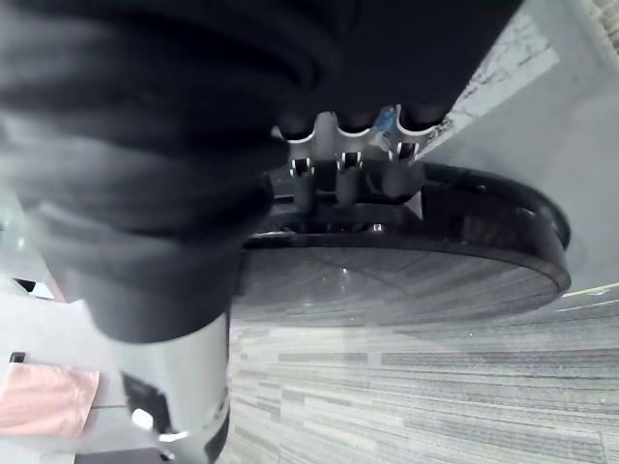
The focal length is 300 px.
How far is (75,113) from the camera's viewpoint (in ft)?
0.157

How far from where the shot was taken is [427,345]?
2.260 feet

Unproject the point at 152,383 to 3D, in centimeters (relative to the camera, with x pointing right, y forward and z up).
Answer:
(-4.2, 9.1, -4.0)

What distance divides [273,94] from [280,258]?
0.529 ft

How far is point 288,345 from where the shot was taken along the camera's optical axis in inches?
45.86

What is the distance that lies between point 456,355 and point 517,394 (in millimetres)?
121

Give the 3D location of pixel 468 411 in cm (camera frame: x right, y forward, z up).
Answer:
(33.4, 59.0, -31.7)

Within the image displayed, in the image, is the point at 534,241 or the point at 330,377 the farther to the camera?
the point at 330,377

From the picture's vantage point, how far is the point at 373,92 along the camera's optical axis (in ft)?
0.245

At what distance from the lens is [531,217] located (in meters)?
0.232

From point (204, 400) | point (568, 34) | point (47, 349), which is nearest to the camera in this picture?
point (204, 400)

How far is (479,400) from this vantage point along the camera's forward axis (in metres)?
0.576

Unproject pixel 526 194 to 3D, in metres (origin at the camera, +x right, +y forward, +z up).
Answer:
(0.196, 0.259, 0.044)

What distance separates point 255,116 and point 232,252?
0.032m

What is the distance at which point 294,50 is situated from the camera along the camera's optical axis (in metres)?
0.055

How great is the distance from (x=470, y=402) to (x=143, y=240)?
0.711 m

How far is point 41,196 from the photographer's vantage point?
0.193ft

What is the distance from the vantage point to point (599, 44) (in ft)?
0.495

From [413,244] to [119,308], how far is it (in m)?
0.174

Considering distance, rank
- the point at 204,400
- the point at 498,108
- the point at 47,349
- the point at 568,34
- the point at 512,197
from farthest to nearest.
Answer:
the point at 47,349
the point at 512,197
the point at 498,108
the point at 568,34
the point at 204,400

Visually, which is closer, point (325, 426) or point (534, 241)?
point (534, 241)

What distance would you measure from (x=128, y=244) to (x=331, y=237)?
0.141 metres

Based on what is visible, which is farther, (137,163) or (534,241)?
(534,241)
